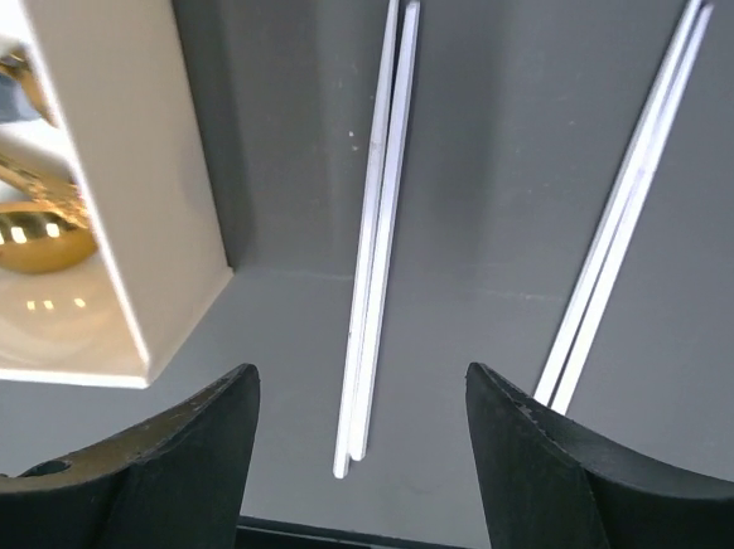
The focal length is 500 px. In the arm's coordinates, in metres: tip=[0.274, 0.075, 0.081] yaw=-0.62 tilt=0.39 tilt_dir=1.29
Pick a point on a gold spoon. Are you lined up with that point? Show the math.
Gold spoon: pixel (17, 68)
Spot straight below the gripper: (387, 275)
Error right in the image ≈ -0.139 m
Error up in the image ≈ 0.079 m
Image right, in the arm's axes = (cos(yaw), sin(yaw)) = (cos(-0.62), sin(-0.62)) = (0.814, -0.581)
Image up, in the arm's axes = (-sin(yaw), cos(yaw)) = (0.581, 0.814)
Move = error right × image right + error up × image up = -0.139 × (0.814, -0.581) + 0.079 × (0.581, 0.814) = (-0.067, 0.145) m
Goal = tip + move = (0.274, 0.075) + (-0.067, 0.145) = (0.207, 0.220) m
Distance to move = √((-0.067)² + 0.145²) = 0.160 m
Lined up (within 0.02 m)? 0.160 ≥ 0.02, so no
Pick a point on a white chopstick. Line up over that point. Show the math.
White chopstick: pixel (640, 144)
Spot straight below the gripper: (387, 275)
Error right in the image ≈ 0.088 m
Error up in the image ≈ 0.058 m
Image right, in the arm's axes = (cos(yaw), sin(yaw)) = (cos(-0.62), sin(-0.62)) = (0.814, -0.581)
Image up, in the arm's axes = (-sin(yaw), cos(yaw)) = (0.581, 0.814)
Move = error right × image right + error up × image up = 0.088 × (0.814, -0.581) + 0.058 × (0.581, 0.814) = (0.105, -0.004) m
Goal = tip + move = (0.274, 0.075) + (0.105, -0.004) = (0.379, 0.071) m
Distance to move = √(0.105² + (-0.004)²) = 0.105 m
Already lined up (within 0.02 m)? 0.105 ≥ 0.02, so no
